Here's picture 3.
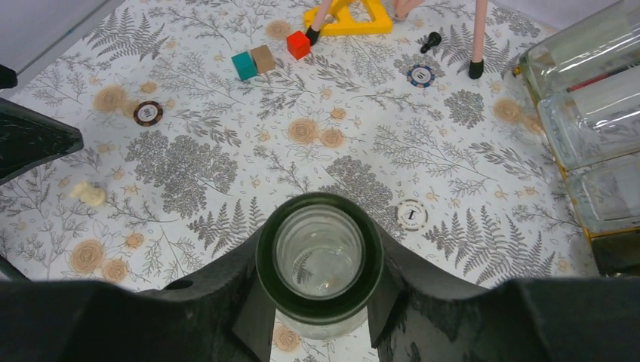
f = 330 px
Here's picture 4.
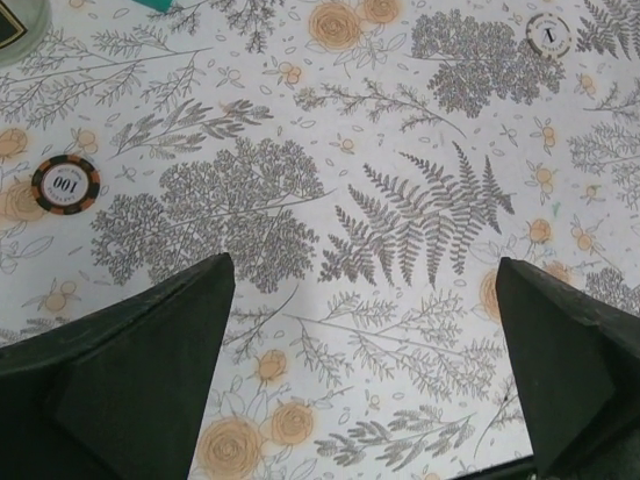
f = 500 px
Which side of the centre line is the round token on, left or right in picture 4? right
